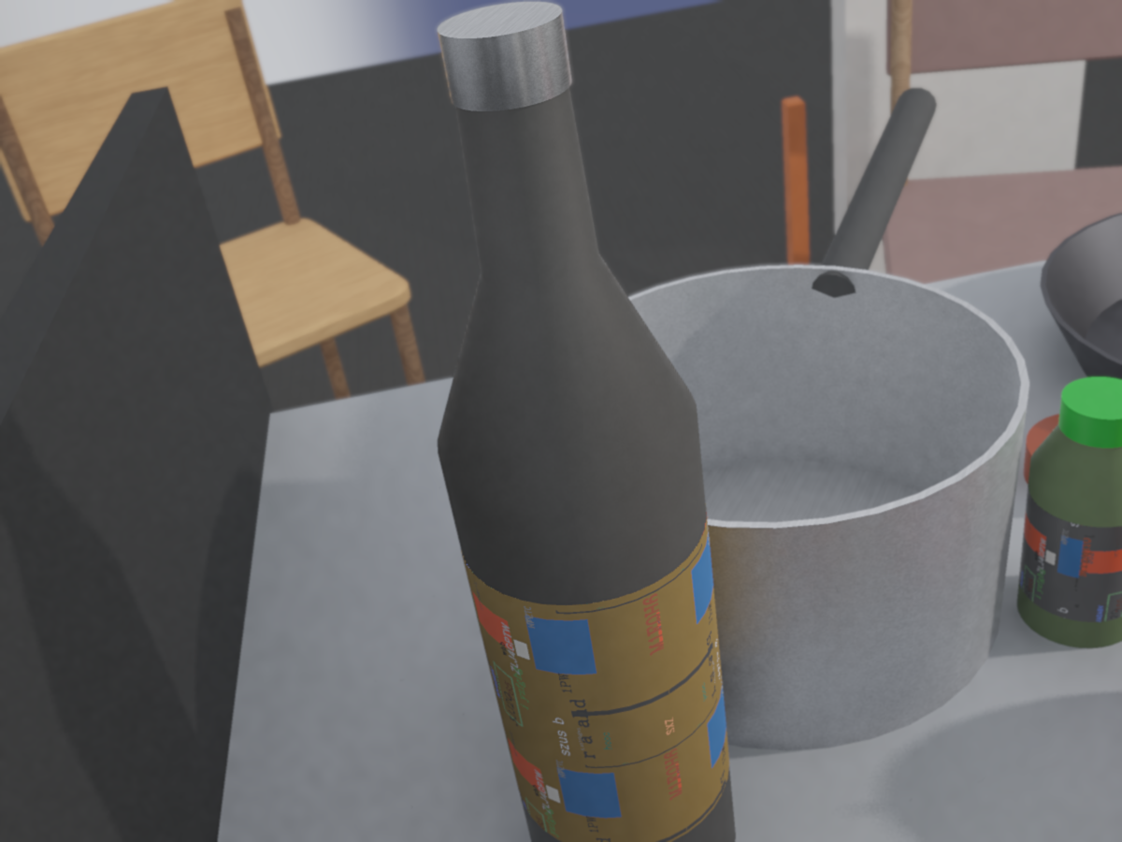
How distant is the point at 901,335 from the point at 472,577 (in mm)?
283

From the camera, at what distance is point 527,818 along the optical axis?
1.342 ft

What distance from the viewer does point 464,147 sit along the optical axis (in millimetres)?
286

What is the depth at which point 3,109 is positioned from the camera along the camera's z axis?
1675 millimetres

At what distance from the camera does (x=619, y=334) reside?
12.04 inches

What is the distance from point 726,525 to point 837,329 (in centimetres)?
19.7

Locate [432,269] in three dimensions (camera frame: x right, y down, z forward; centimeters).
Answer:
(-31.7, -37.2, 286.6)

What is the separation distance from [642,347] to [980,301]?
486mm

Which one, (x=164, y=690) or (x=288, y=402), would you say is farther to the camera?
(x=288, y=402)

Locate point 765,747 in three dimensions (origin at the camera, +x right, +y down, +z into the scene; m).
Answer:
(0.081, 0.130, 0.461)

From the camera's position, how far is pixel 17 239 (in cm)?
346.5

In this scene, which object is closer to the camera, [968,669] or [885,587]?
[885,587]

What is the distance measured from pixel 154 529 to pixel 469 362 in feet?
0.689

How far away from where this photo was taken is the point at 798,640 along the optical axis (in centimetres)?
42.5

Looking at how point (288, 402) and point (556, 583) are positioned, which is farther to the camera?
point (288, 402)

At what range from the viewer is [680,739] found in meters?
0.364

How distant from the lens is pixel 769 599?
415 mm
